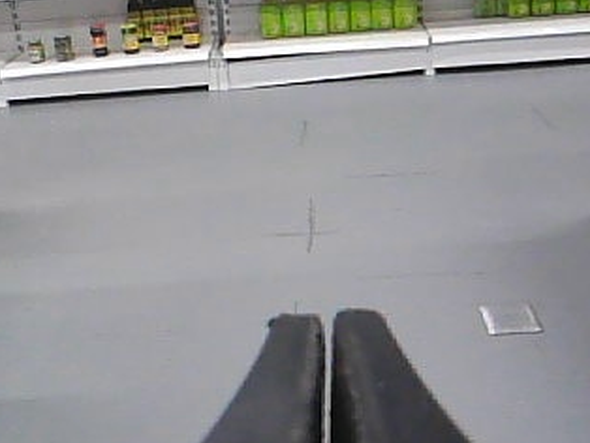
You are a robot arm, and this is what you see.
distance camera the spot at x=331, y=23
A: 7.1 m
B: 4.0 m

B: 4.0 m

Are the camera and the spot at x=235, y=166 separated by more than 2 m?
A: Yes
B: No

A: Yes

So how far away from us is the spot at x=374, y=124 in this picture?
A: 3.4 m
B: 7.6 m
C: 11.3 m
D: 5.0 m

A: 3.4 m

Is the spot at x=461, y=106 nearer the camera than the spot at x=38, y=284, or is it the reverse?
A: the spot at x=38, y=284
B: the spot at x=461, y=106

A: the spot at x=38, y=284

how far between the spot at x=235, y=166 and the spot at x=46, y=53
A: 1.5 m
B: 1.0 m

A: 1.5 m

